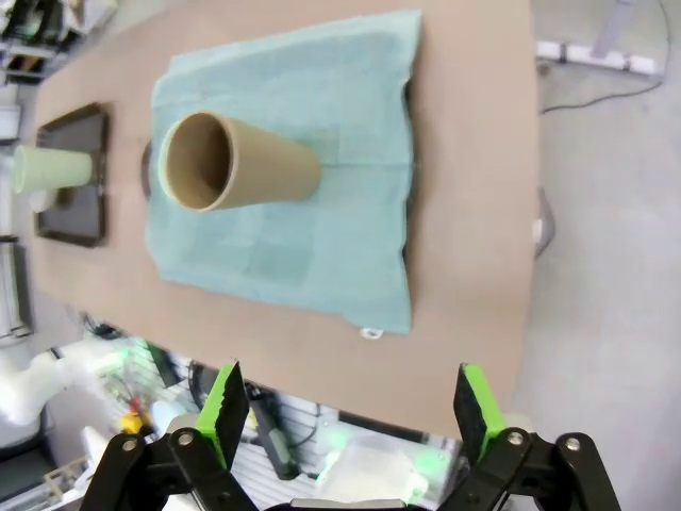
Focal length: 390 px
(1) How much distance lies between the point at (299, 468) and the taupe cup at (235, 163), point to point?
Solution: Looks like 0.611 m.
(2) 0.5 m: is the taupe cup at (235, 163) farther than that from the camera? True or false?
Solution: False
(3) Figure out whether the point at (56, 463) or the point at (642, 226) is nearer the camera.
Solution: The nearer one is the point at (642, 226).
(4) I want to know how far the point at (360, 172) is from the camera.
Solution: That's 0.403 m.
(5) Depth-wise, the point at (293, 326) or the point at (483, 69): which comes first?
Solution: The point at (483, 69) is the nearer one.
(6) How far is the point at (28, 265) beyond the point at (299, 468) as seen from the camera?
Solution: 2.134 m more distance.
